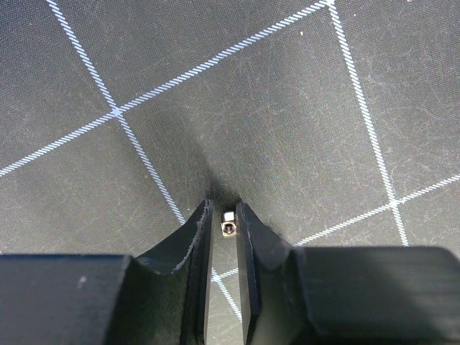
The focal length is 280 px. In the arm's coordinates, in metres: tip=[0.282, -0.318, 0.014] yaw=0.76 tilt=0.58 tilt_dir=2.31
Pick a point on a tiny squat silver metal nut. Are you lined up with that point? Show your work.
Tiny squat silver metal nut: pixel (228, 226)
Spot straight below the gripper: (224, 205)
Error right in the image ≈ 0.002 m
Error up in the image ≈ -0.012 m
Image right, in the arm's axes = (cos(yaw), sin(yaw)) = (cos(0.76), sin(0.76)) = (0.725, 0.689)
Image up, in the arm's axes = (-sin(yaw), cos(yaw)) = (-0.689, 0.725)
Move = error right × image right + error up × image up = 0.002 × (0.725, 0.689) + (-0.012) × (-0.689, 0.725) = (0.010, -0.007) m
New position = tip + move = (0.282, -0.318) + (0.010, -0.007) = (0.292, -0.325) m
Distance to move = √(0.010² + (-0.007)²) = 0.012 m
Lined up (within 0.02 m)? 0.012 < 0.02, so yes
